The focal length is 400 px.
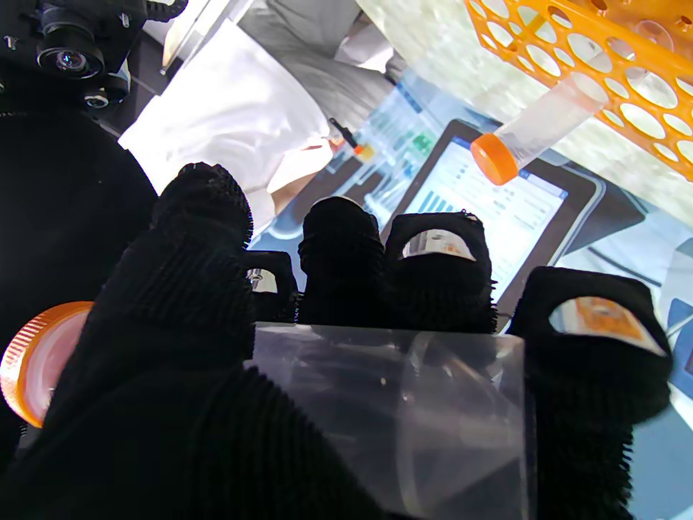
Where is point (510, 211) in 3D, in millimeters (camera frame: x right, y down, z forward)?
(312, -93, 757)

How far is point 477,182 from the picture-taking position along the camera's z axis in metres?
0.832

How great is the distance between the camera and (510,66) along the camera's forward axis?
47.2cm

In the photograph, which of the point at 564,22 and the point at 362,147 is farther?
the point at 362,147

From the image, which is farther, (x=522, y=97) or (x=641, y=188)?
(x=522, y=97)

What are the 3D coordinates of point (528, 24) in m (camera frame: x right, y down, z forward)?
(0.112, -0.145, 0.243)

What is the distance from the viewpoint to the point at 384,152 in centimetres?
102.3

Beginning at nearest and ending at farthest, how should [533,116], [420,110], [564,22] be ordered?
1. [564,22]
2. [533,116]
3. [420,110]

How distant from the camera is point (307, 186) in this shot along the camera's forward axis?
115.8 centimetres

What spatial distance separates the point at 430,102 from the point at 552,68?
760 millimetres

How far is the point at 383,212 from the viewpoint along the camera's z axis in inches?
37.97

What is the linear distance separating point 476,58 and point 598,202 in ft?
1.064

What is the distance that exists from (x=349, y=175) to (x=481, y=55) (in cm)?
58.3

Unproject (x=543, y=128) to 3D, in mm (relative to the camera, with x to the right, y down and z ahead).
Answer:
(124, -82, 249)

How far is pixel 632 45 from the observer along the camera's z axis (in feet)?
0.592

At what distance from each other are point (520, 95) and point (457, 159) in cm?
37.2

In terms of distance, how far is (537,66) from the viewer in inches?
10.97

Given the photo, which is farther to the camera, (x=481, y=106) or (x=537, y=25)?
(x=481, y=106)

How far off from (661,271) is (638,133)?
1.393 ft

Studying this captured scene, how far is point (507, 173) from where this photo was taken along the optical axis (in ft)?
0.818

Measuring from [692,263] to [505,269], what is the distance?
0.252m

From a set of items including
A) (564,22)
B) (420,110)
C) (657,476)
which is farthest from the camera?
(420,110)

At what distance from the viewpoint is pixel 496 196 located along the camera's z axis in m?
0.789
